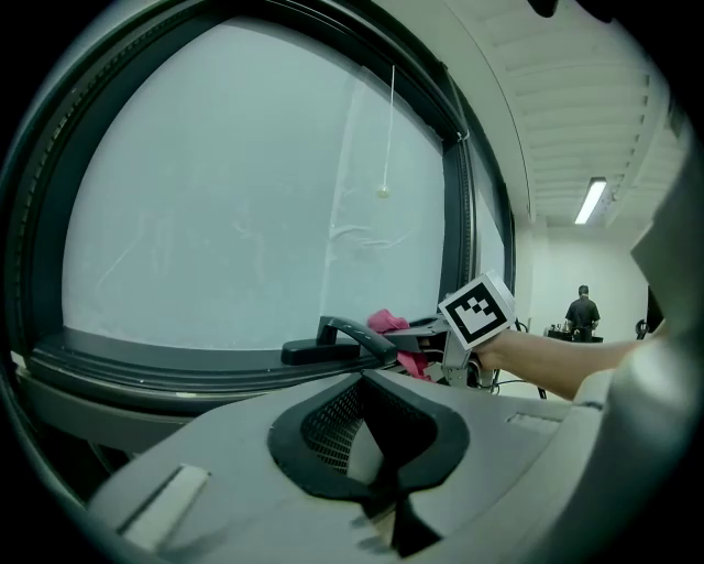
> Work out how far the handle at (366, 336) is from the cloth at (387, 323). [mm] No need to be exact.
136 mm
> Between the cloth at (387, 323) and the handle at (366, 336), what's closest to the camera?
the handle
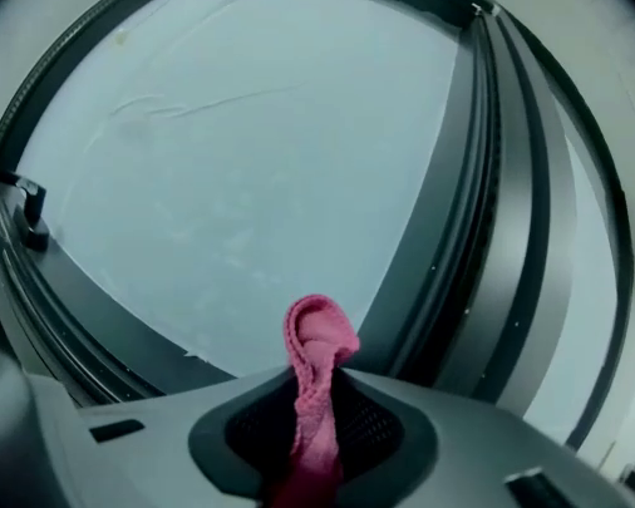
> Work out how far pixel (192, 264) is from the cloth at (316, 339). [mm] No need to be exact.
114 mm
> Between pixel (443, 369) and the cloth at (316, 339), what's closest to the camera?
pixel (443, 369)
